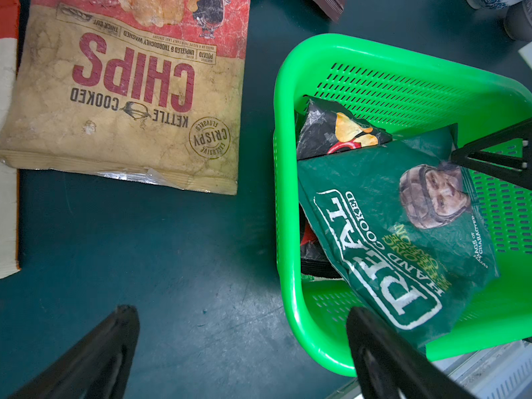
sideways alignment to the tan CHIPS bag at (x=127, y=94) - left: 11.4 centimeters
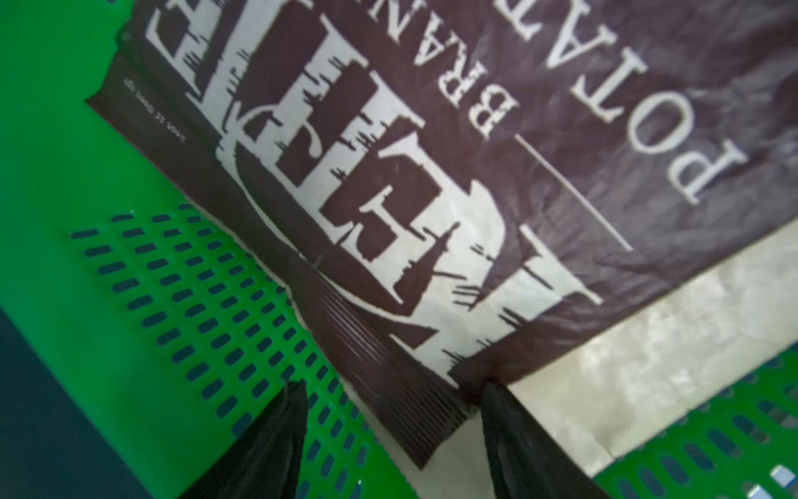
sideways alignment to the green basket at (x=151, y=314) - left: 7.7 centimeters
